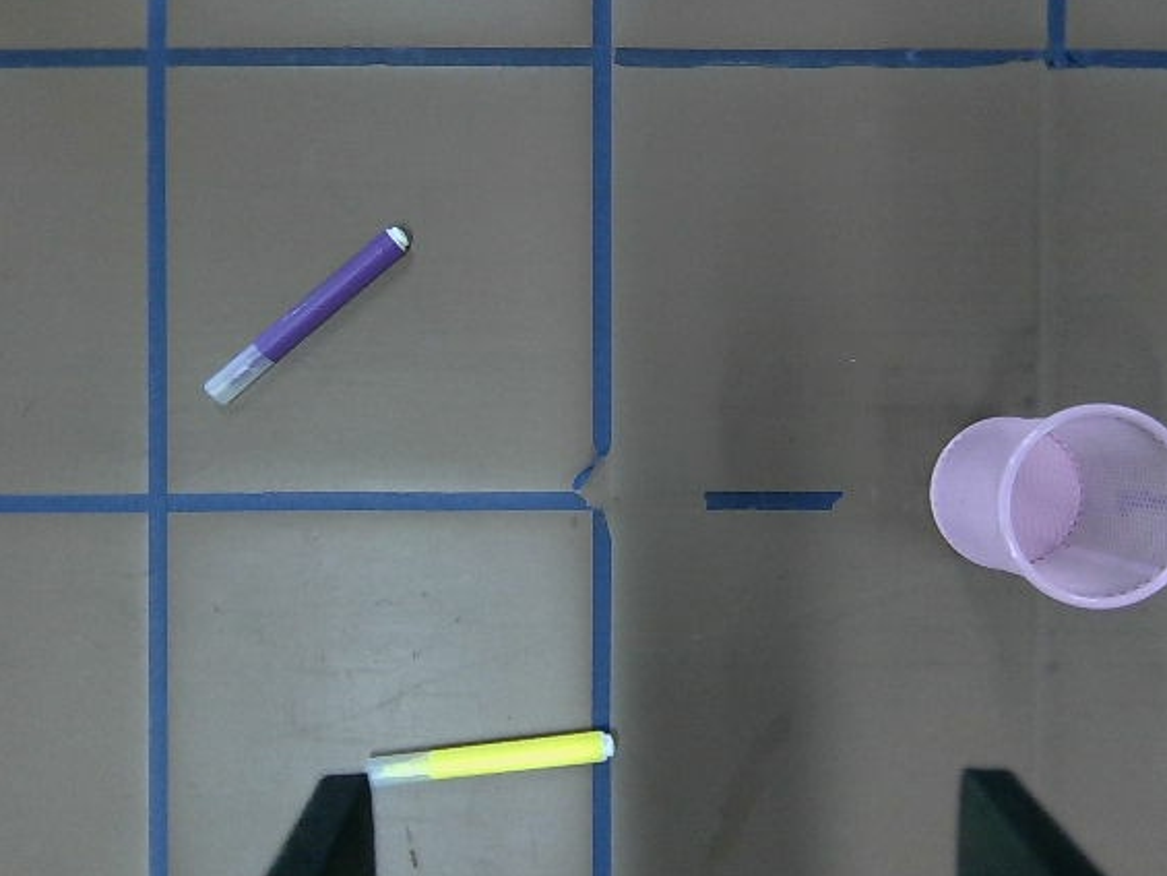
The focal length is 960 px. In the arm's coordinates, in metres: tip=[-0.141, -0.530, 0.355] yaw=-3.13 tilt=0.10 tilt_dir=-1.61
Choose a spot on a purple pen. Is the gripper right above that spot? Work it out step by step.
Purple pen: at (387, 246)
Spot straight below the gripper: (616, 541)
Offset right in the picture ≈ -0.120 m
Offset up in the picture ≈ 0.158 m
Picture right, in the arm's axes = (cos(yaw), sin(yaw)) = (cos(-3.13), sin(-3.13)) = (-1.000, -0.012)
Picture up, in the arm's axes = (-sin(yaw), cos(yaw)) = (0.012, -1.000)
Move = offset right · picture right + offset up · picture up = -0.120 · (-1.000, -0.012) + 0.158 · (0.012, -1.000) = (0.122, -0.157) m
Target = tip + move = (-0.141, -0.530) + (0.122, -0.157) = (-0.019, -0.687) m
Length of the move = √(0.122² + (-0.157)²) = 0.199 m
Lined up (within 0.02 m)? 0.199 ≥ 0.02, so no
